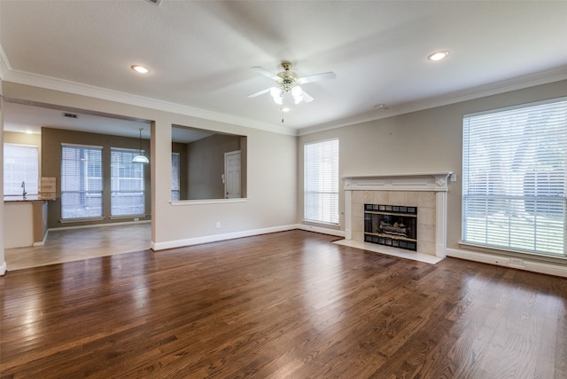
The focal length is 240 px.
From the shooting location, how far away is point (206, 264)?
3.78m

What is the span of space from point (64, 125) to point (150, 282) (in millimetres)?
5827

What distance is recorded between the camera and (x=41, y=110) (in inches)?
192

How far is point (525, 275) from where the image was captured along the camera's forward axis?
329 cm

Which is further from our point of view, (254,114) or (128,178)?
(128,178)

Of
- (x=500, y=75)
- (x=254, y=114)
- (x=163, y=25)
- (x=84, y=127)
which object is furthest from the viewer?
(x=84, y=127)

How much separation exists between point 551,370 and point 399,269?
6.35 ft

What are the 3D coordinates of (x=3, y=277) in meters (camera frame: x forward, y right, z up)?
(3.19, -3.69, -1.16)

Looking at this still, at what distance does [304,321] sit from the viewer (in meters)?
2.18

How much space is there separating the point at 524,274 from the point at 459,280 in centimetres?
105

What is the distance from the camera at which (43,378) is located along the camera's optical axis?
1.53m

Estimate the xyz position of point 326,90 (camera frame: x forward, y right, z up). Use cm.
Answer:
(384, 68, 157)

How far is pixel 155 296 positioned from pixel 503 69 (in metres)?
5.15

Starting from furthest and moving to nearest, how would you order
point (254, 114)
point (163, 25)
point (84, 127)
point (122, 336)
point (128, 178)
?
point (128, 178) → point (84, 127) → point (254, 114) → point (163, 25) → point (122, 336)

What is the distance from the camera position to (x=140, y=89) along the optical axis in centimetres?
387

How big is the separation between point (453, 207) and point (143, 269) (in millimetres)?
5023

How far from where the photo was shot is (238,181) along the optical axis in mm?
6312

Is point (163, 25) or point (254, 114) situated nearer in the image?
point (163, 25)

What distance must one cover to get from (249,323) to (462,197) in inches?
154

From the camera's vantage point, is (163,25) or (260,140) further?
(260,140)

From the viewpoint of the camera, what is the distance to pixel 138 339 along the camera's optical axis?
1928 millimetres

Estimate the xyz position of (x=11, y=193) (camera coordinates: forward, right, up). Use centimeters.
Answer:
(689, -773, -10)

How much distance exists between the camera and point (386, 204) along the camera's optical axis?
4.86m
